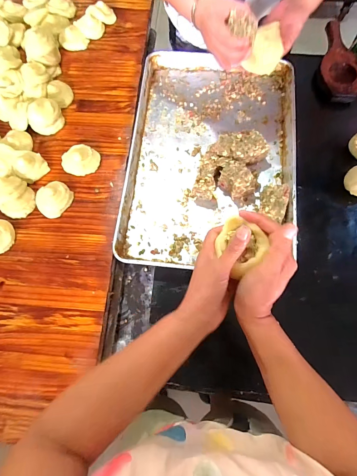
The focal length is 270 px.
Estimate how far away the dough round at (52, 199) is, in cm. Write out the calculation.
Opposite edges: (40, 212), (67, 186)
Actual size ~ 8.9 cm
Apparent size = sqrt((67 - 40)**2 + (212 - 186)**2) = 37 px
Depth = focal length * actual size / apparent size = 270 * 8.9 / 37 = 64.9 cm
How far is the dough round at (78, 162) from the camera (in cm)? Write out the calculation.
Opposite edges: (61, 160), (100, 160)
Actual size ~ 9.7 cm
Apparent size = 100 - 61 = 39 px
Depth = focal length * actual size / apparent size = 270 * 9.7 / 39 = 67.2 cm
